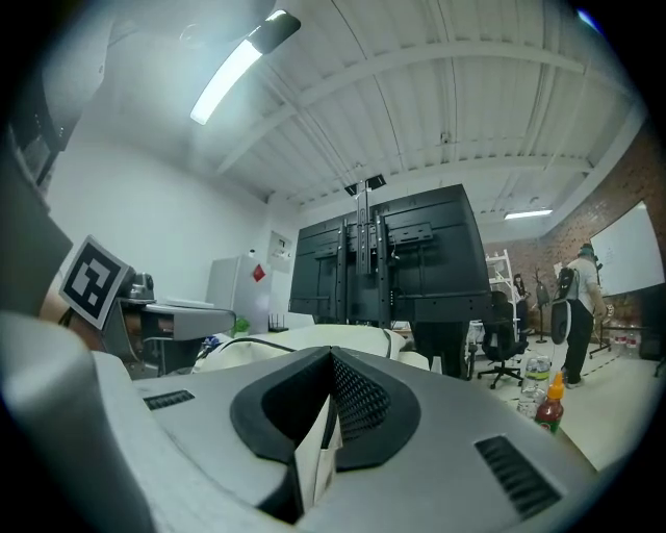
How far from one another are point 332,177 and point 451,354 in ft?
8.978

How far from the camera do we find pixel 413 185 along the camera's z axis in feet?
7.638

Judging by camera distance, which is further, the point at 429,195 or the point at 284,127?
the point at 284,127

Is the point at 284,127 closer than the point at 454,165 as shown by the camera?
Yes

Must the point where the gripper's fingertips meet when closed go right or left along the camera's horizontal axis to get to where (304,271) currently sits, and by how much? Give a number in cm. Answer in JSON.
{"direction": "left", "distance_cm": 19.9}

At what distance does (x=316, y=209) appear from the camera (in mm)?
2789

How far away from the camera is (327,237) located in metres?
1.110

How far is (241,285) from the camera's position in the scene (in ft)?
4.760

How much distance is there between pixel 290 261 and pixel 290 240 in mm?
377

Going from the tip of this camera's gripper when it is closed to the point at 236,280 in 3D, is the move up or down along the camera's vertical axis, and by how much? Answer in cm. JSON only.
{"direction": "down", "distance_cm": 8.5}

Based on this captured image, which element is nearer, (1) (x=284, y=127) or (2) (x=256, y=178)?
(1) (x=284, y=127)

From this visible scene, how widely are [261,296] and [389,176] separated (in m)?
2.527

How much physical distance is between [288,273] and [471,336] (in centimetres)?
346.3

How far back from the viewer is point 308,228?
4.242 feet

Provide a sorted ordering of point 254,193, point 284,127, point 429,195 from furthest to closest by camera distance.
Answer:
point 254,193, point 284,127, point 429,195

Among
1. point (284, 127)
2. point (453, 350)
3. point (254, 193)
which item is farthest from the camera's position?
point (254, 193)

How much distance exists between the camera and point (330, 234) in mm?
1100

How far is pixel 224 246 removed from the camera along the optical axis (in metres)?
1.847

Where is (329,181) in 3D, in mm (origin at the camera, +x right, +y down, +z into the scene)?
(-46, -1406, 2420)

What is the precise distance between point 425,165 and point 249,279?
9.345 ft

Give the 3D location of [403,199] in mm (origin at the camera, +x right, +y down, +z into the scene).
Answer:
(432, -409, 867)

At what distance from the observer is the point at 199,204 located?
5.208ft

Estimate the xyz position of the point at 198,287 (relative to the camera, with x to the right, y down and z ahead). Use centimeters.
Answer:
(-155.8, 24.9, 150.0)

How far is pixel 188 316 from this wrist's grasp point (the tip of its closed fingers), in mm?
139

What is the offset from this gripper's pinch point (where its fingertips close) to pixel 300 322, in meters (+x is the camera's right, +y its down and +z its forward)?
(-0.544, 0.911, 2.499)

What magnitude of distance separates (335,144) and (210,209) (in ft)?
6.102

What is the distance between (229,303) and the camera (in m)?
1.357
